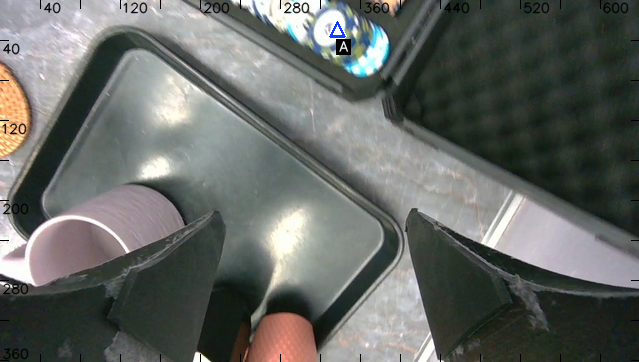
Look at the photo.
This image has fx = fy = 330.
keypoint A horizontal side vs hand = right
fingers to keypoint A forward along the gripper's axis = 0.158 m
